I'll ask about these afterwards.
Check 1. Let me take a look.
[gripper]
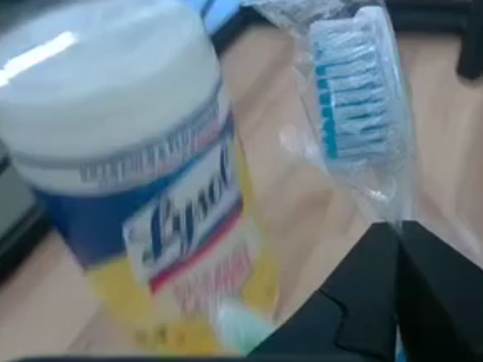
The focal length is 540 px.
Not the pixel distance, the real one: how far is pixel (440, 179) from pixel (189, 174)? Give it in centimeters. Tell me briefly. approx 25.8cm
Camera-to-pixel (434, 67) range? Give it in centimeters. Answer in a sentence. I'd estimate 56.9cm.
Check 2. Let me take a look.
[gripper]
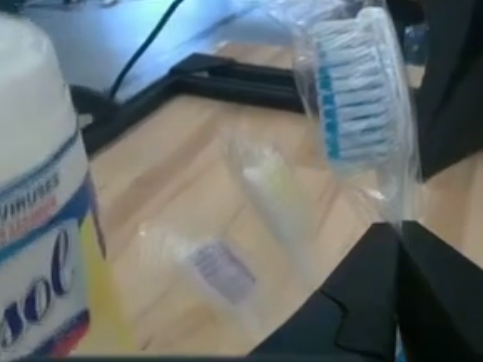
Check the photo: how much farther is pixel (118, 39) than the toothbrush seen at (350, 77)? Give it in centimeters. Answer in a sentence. Pixel (118, 39) is farther by 337.5cm.
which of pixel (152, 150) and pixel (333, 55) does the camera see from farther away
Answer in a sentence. Pixel (152, 150) is further away.
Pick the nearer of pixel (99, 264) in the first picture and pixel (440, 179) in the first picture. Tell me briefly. Pixel (99, 264) in the first picture, I think.
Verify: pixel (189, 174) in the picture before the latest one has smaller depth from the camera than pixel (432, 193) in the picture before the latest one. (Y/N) Y
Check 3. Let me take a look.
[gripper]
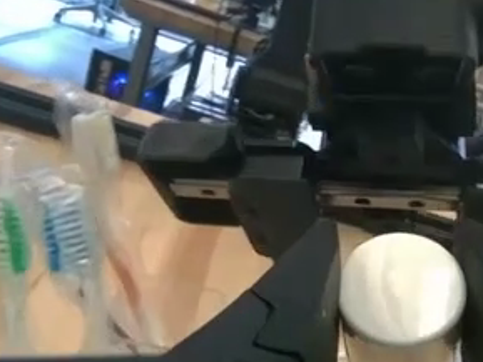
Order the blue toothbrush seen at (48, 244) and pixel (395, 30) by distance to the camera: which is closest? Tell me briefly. Pixel (395, 30), I think.
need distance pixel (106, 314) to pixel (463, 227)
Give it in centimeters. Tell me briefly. Roughly 15.4cm.
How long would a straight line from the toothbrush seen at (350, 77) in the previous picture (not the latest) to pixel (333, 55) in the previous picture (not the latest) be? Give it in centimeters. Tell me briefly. roughly 0.6cm
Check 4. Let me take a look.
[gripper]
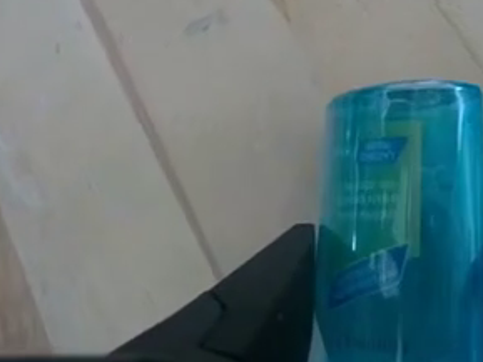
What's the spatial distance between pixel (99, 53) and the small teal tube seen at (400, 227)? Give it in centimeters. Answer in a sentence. They're about 8.2cm apart.
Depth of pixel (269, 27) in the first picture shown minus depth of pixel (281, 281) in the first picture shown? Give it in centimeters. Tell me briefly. by 31.7cm
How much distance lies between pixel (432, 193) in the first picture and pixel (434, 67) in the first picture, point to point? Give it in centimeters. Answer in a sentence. The distance is about 19.9cm.
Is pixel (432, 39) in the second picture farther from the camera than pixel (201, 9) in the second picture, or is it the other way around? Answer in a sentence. Pixel (201, 9) in the second picture is the more distant one.
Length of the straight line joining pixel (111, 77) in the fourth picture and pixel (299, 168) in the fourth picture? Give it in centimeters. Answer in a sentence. I get 4.9cm.
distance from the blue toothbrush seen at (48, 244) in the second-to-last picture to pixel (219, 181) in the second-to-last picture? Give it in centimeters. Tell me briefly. Just about 6.0cm.
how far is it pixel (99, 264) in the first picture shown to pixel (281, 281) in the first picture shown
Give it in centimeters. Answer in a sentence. It comes to 14.7cm.
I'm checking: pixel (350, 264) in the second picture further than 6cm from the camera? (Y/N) Y
